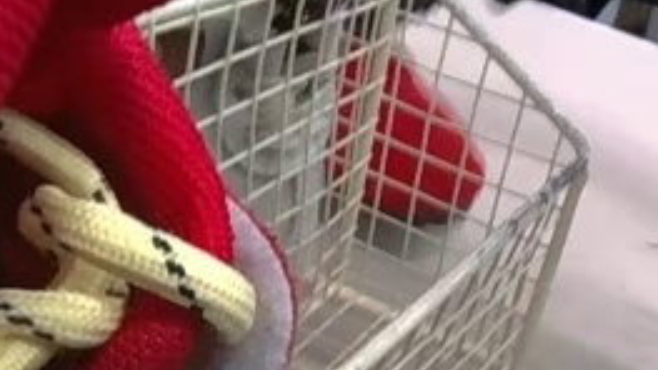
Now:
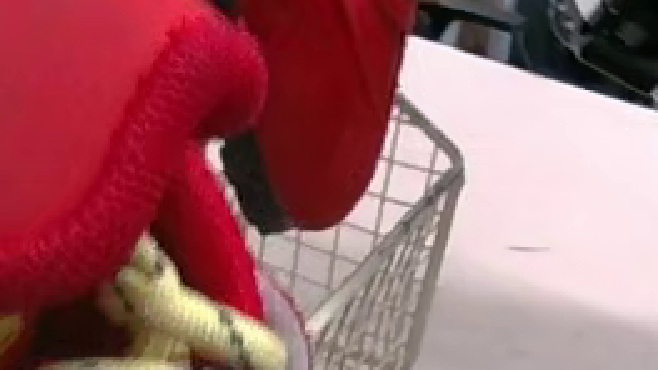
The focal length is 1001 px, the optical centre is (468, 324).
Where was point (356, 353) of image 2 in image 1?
[457, 351]
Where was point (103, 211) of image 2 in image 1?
moved
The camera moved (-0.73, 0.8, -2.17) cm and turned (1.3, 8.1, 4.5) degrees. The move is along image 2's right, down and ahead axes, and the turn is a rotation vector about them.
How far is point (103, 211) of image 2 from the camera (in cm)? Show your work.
In image 1: it moved, so can't triangulate
Estimated depth ≈ 8.5 cm
